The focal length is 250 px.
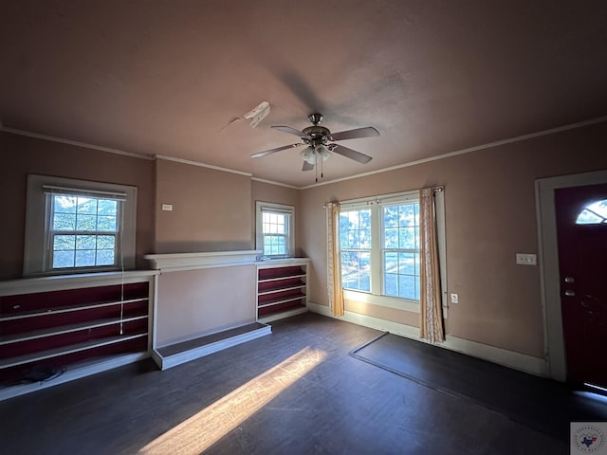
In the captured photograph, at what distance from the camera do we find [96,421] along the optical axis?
2.15 metres

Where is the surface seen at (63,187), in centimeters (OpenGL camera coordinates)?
(-287, 48, -297)

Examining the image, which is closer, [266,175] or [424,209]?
[424,209]

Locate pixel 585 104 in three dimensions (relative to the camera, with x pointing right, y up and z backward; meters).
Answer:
(2.58, 1.12, -2.27)

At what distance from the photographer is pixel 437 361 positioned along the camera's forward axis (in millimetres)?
3166

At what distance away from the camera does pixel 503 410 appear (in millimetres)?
2250

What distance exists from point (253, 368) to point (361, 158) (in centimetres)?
276

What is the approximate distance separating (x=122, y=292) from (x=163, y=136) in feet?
6.72

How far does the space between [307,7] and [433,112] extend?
166cm

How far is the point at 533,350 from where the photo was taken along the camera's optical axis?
9.41 feet

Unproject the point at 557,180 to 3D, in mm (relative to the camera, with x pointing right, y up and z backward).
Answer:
(2799, 518, -2748)

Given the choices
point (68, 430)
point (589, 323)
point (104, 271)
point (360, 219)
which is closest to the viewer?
point (68, 430)

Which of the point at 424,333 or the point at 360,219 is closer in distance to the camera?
the point at 424,333

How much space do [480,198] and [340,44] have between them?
2.82 metres

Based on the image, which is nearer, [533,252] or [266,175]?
[533,252]

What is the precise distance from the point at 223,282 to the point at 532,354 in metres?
4.14

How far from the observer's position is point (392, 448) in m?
1.86

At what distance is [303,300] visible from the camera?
217 inches

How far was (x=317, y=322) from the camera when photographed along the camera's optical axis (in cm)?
470

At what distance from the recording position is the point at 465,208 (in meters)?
3.41

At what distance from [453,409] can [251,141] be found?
3.49 m

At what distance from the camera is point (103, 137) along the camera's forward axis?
9.76 ft

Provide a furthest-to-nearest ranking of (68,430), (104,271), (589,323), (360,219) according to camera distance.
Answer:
(360,219) > (104,271) > (589,323) > (68,430)
